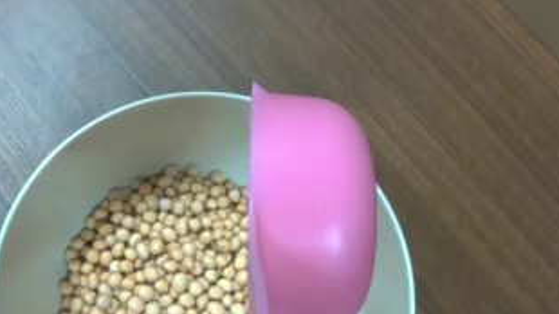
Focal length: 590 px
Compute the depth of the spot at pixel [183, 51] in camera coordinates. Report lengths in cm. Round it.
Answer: 39cm, roughly.
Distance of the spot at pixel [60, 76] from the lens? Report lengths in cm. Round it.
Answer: The camera is 37cm from the spot at pixel [60, 76].
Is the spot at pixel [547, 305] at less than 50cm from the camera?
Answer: Yes.
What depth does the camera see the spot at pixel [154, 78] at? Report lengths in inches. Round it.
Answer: It's 15in away.
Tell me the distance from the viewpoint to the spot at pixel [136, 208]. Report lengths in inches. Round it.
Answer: Around 11in.
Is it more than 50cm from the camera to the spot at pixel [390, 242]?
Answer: No.
